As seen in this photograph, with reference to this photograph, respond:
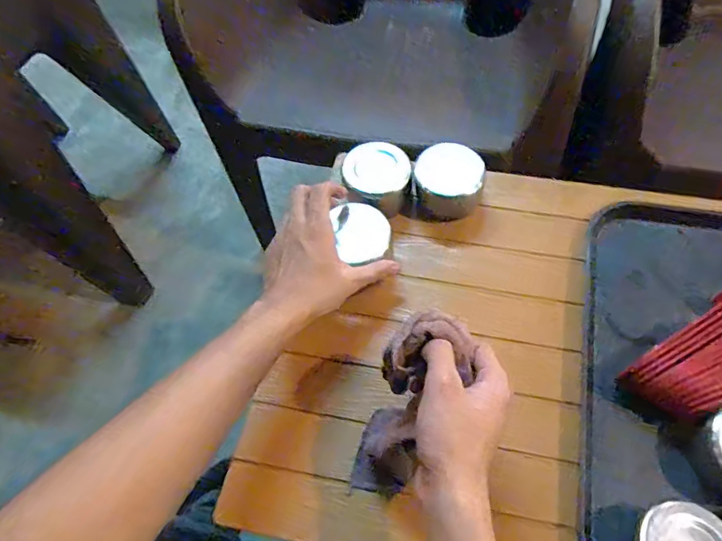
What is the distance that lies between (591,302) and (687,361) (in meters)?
0.108

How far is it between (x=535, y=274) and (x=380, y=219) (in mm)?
191

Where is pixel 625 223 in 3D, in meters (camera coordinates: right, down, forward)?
(0.307, -0.055, 0.529)

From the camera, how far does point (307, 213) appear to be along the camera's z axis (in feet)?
1.629

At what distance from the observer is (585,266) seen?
20.14 inches

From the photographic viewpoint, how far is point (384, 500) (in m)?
0.444

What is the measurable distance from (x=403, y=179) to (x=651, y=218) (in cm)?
29.8

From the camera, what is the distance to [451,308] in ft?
1.727

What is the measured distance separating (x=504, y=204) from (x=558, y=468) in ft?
1.003

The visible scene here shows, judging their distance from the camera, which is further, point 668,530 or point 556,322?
point 556,322

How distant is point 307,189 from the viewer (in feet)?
1.681

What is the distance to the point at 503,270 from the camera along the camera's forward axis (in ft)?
1.813

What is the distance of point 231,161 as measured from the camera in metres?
0.839

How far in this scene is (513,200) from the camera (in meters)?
0.579

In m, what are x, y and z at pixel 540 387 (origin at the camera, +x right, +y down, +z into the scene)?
(0.178, 0.115, 0.461)

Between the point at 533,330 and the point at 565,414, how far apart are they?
93 mm

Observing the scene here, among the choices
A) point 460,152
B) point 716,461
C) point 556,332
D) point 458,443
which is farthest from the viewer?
point 460,152

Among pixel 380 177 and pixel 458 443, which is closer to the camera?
pixel 458 443

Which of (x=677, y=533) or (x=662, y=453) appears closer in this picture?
(x=677, y=533)

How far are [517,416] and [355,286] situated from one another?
206 mm

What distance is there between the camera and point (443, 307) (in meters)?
0.528

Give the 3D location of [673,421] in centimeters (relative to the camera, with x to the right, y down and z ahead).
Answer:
(27.6, 13.3, 39.5)

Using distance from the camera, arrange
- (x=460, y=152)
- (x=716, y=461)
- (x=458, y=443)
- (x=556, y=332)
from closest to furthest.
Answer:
(x=458, y=443) < (x=716, y=461) < (x=556, y=332) < (x=460, y=152)
